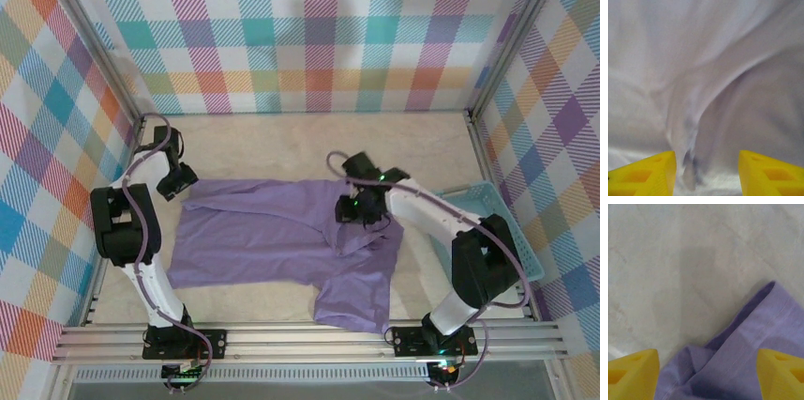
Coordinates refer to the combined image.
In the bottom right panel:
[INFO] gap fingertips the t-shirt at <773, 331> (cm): 6.6
